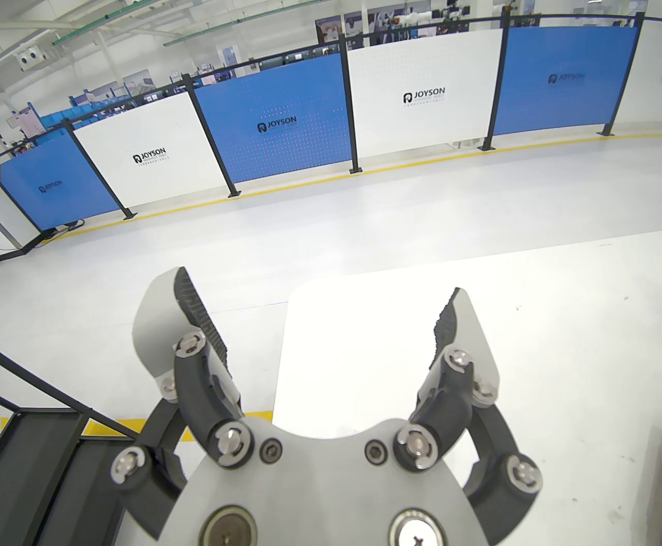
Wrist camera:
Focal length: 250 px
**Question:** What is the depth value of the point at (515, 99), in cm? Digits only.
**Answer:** 233.1

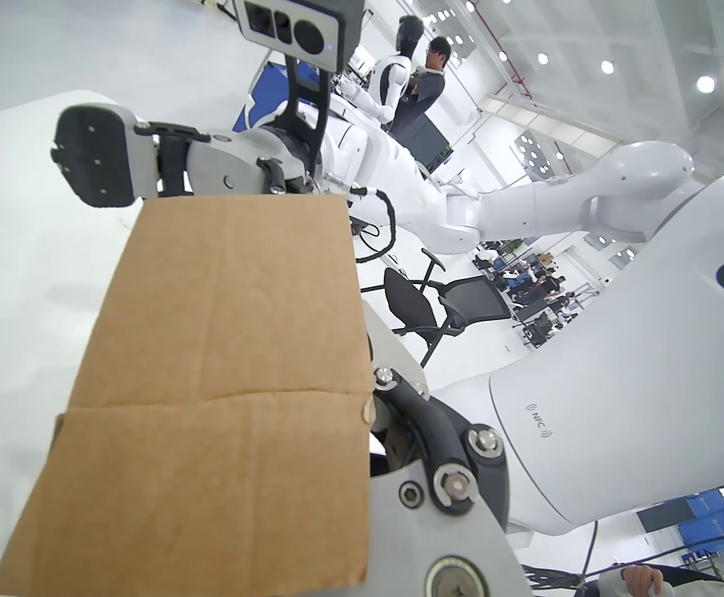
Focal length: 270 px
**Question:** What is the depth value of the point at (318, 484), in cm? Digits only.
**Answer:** 5.2

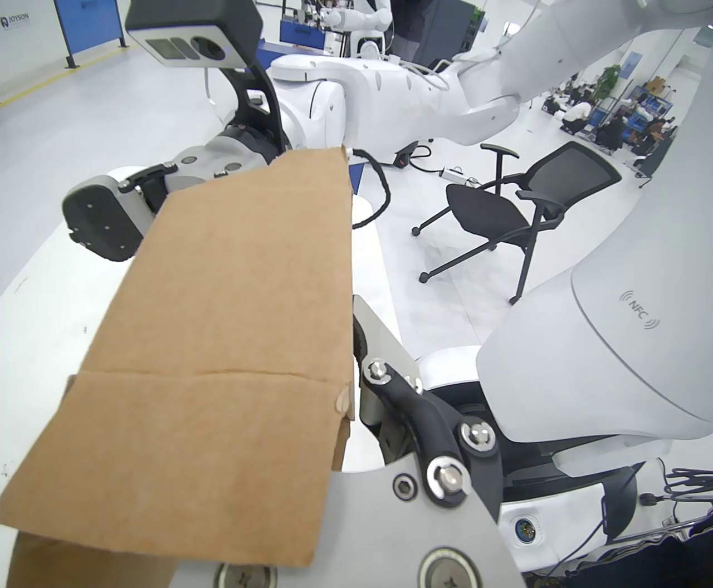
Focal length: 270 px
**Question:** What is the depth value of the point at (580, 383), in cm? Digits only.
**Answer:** 26.1

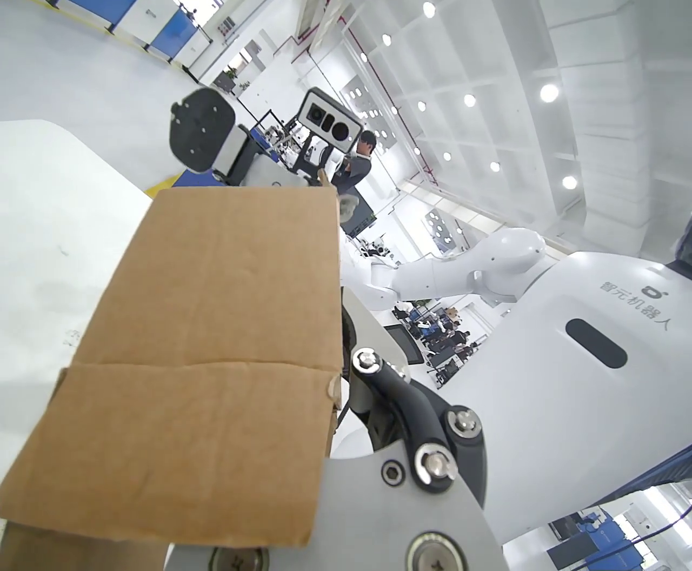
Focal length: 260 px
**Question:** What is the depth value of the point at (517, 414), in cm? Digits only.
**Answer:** 31.1

